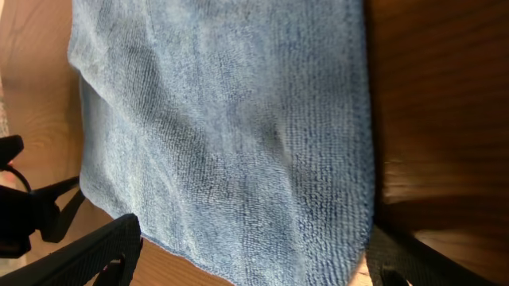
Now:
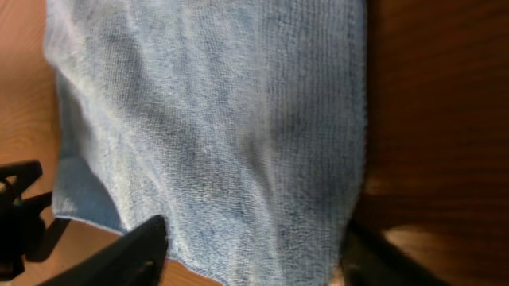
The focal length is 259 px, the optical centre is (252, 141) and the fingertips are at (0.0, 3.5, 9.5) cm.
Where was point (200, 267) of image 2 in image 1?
[206, 265]
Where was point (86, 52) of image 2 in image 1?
[107, 61]
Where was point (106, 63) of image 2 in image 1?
[126, 72]
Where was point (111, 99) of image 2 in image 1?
[129, 106]
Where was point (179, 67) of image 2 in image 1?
[192, 78]
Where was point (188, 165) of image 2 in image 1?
[197, 169]
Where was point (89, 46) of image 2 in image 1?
[110, 56]
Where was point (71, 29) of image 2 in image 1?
[94, 40]
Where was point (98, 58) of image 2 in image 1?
[118, 67]
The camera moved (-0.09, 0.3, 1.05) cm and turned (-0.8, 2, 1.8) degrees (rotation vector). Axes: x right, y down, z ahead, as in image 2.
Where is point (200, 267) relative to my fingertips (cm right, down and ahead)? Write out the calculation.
Match in image 1: (206, 265)
Lens distortion: small
Corrected for the turn = (206, 265) rotated by (0.8, -2, -1.8) degrees = (201, 263)
Disparity in y = 263 - 267 = -4 px, too small to triangulate
Depth by eye ≈ 14.2 cm
Right of the camera = (x - centre x) * depth / focal length = (200 - 252) * 14.2 / 259 = -2.9 cm
Down from the camera = (y - centre y) * depth / focal length = (267 - 141) * 14.2 / 259 = 6.9 cm
From the fingertips = (right, down, depth) - fingertips = (-2.9, 6.9, 14.2) - (0.0, 3.5, 9.5) = (-2.9, 3.4, 4.7) cm
Between the fingers? no
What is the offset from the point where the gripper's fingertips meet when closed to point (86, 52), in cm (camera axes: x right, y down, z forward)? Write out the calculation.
Match in image 1: (107, 61)
Lens distortion: small
Corrected for the turn = (107, 61) rotated by (0.8, -2, -1.8) degrees = (92, 60)
Disparity in y = 60 - 52 = 8 px, too small to triangulate
Depth by eye ≈ 18.7 cm
Right of the camera ≈ -12.1 cm
Down from the camera ≈ -6.6 cm
From the fingertips = (right, down, depth) - fingertips = (-12.1, -6.6, 18.7) - (0.0, 3.5, 9.5) = (-12.1, -10.1, 9.2) cm
Between the fingers? no
